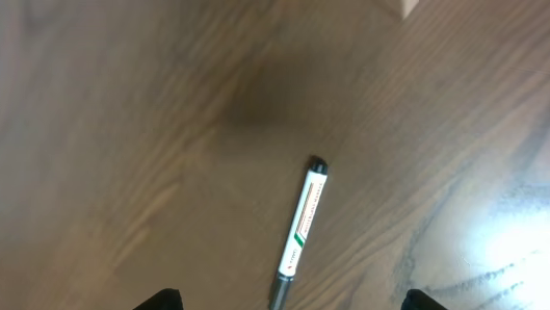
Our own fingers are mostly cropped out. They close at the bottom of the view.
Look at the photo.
Tell me which way, left or right, the TCP should go for the white marker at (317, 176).
right
Forward gap along the tool axis between gripper tips and the white marker, in millimetres?
172 mm
